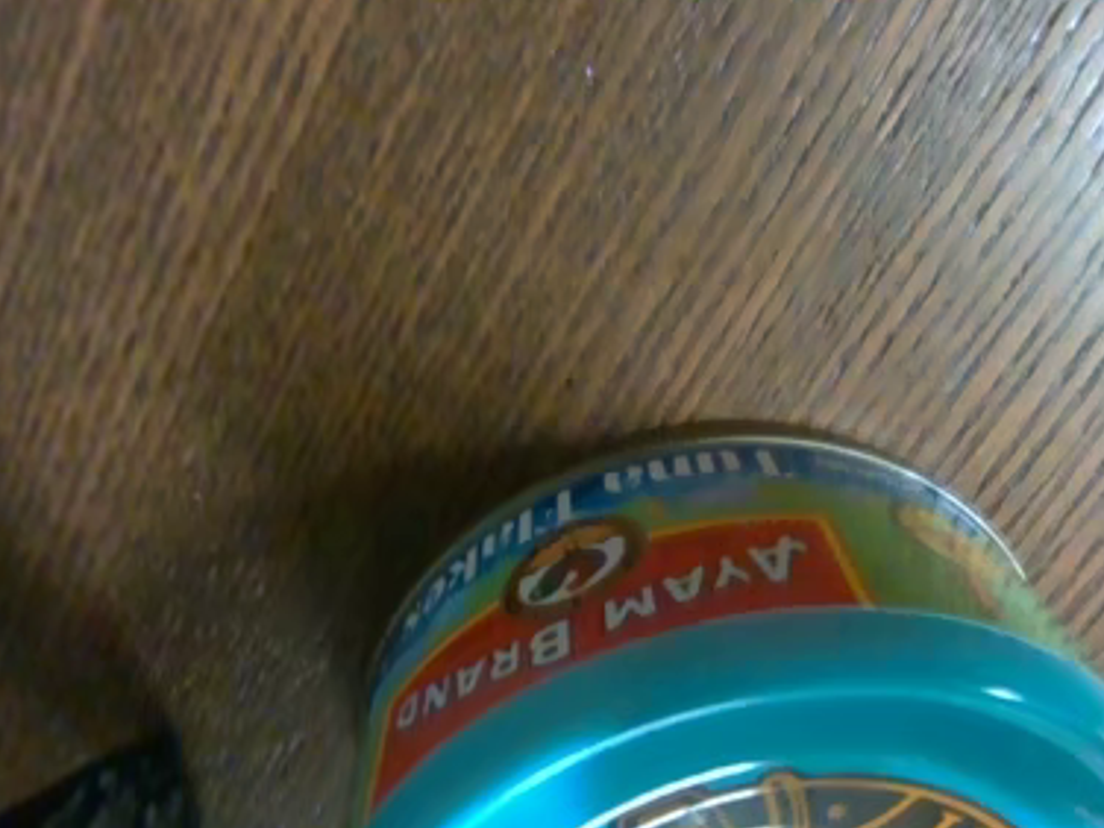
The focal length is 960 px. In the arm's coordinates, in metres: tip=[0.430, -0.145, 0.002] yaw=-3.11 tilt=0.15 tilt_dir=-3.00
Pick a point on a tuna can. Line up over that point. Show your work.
Tuna can: at (753, 747)
Going straight down, the gripper lands at: (676, 718)
Error right in the picture ≈ 0.001 m
Error up in the picture ≈ 0.025 m (as if seen from straight overhead; perspective puts the point's pixel below the landing spot)
Picture right, in the arm's axes = (cos(yaw), sin(yaw)) = (cos(-3.11), sin(-3.11)) = (-1.000, -0.032)
Picture up, in the arm's axes = (-sin(yaw), cos(yaw)) = (0.032, -1.000)
Move = error right * picture right + error up * picture up = 0.001 * (-1.000, -0.032) + 0.025 * (0.032, -1.000) = (0.000, -0.025) m
Target = tip + move = (0.430, -0.145) + (0.000, -0.025) = (0.430, -0.170) m
Distance to move = sqrt(0.000^2 + (-0.025)^2) = 0.025 m
Lined up already (within 0.02 m)? 0.025 >= 0.02, so no
